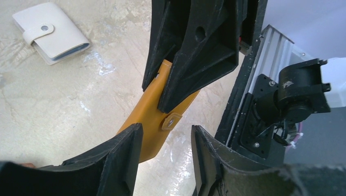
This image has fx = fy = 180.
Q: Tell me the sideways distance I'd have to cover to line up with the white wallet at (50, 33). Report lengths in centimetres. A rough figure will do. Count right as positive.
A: -20
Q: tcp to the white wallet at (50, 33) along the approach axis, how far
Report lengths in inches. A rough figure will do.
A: 8
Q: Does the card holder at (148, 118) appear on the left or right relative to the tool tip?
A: left
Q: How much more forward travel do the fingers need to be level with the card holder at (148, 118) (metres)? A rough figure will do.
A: 0.01
